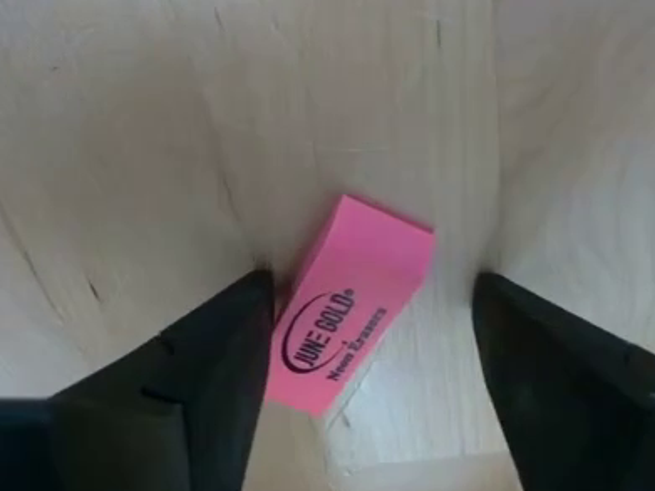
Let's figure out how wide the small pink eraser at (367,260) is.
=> Roughly 1.9 cm.
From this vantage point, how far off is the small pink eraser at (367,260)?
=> 9.7 cm, roughly.
